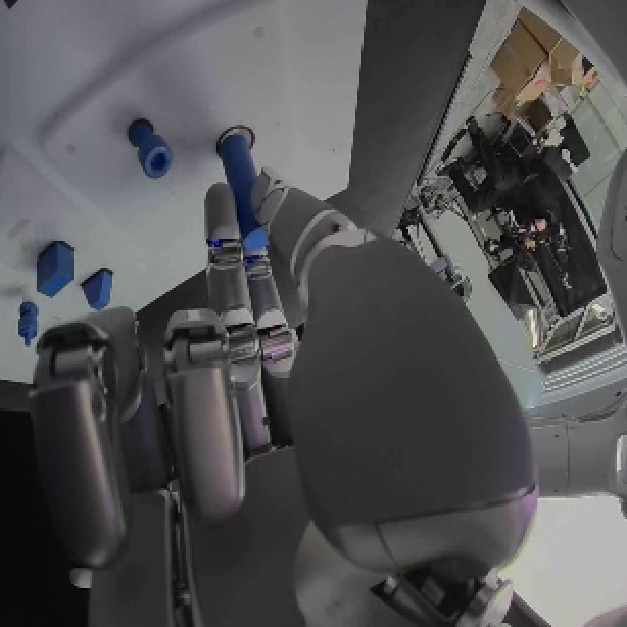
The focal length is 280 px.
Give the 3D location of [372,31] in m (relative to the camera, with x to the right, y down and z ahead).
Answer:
(0.033, -0.126, 0.119)

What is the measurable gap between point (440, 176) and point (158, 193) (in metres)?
2.516

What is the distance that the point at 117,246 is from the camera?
0.151m

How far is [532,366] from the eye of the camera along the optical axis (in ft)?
8.301

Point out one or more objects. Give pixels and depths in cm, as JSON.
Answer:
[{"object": "small blue peg", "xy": [237, 184], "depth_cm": 12.8}]

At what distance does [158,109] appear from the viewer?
3.82 inches

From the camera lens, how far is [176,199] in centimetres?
14.9

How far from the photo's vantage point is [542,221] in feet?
6.145

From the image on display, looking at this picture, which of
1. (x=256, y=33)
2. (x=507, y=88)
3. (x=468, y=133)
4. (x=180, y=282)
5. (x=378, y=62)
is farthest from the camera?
(x=468, y=133)

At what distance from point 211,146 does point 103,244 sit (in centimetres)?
8.8

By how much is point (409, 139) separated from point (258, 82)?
0.171 m

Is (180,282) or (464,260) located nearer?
(180,282)

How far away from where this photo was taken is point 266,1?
0.082m

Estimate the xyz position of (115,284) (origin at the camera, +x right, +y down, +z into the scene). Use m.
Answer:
(-0.154, -0.015, 0.181)

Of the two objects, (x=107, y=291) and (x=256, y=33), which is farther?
(x=107, y=291)

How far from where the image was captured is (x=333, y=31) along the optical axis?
10.9cm

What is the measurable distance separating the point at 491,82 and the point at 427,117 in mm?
2003

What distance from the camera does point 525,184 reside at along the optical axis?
1.926m
